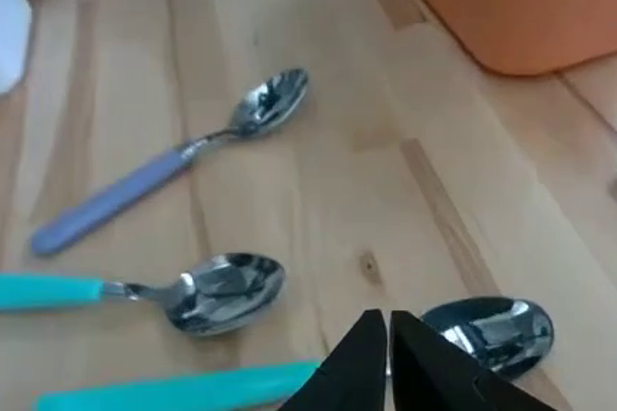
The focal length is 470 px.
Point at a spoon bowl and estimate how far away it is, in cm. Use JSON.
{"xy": [490, 329], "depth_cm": 17.5}
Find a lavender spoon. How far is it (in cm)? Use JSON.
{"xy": [138, 186], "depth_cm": 23.9}
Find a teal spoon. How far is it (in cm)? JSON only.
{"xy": [109, 288], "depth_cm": 21.0}
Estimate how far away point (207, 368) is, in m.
0.189
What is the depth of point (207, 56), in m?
0.307
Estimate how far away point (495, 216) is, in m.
0.214
